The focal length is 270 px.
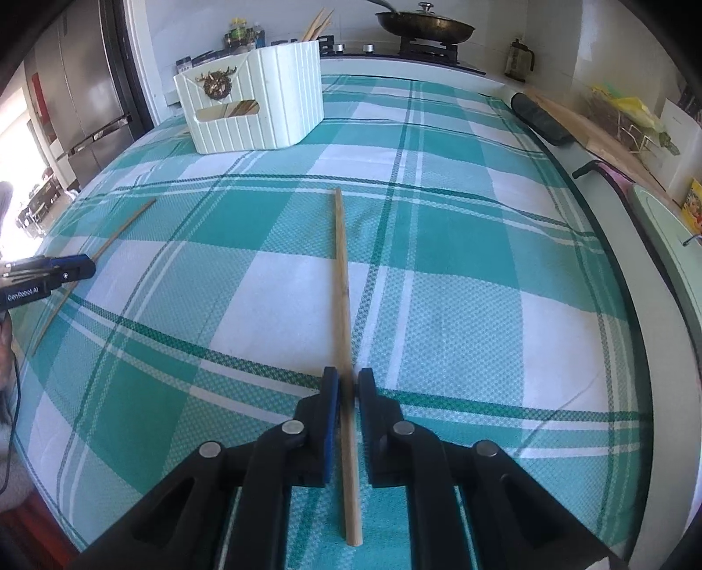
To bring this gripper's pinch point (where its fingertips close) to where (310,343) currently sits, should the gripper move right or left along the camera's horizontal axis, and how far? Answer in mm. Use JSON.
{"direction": "left", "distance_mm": 20}

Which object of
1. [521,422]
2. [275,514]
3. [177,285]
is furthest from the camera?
[177,285]

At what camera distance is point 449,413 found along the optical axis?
4.62 inches

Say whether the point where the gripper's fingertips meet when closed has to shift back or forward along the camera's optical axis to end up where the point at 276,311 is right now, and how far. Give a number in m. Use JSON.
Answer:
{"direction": "forward", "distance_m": 0.023}

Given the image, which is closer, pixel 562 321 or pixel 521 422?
pixel 521 422

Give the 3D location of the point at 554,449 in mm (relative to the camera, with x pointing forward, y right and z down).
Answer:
(97, 113, 80)

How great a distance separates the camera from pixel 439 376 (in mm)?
128

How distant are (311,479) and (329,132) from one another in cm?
34.5

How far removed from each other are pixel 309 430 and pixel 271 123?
292 millimetres

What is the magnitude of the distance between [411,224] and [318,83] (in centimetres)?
24.8

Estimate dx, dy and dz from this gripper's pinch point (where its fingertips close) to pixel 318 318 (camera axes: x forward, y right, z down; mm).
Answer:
(19, -16, -28)

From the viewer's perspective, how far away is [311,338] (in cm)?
14.2

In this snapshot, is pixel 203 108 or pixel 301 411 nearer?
pixel 301 411

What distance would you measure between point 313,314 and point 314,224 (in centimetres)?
7.5

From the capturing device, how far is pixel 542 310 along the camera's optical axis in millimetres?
144

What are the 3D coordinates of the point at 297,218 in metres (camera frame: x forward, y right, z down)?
(0.195, -0.037, -0.064)

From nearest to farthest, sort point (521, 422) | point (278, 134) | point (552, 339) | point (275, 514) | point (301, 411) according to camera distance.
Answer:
point (275, 514) < point (301, 411) < point (521, 422) < point (552, 339) < point (278, 134)

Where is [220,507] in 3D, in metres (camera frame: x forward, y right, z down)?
(0.049, -0.033, 0.053)

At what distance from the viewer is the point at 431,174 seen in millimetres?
226

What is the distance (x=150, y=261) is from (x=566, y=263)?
34.3cm

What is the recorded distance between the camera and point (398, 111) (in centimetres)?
33.7

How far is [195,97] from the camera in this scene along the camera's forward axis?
207mm

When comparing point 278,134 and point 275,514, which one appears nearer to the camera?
point 275,514

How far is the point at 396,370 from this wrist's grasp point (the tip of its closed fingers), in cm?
2.4

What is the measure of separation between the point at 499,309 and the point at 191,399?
18.5cm

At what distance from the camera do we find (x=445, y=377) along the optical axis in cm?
12.8

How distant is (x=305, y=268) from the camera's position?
0.168m
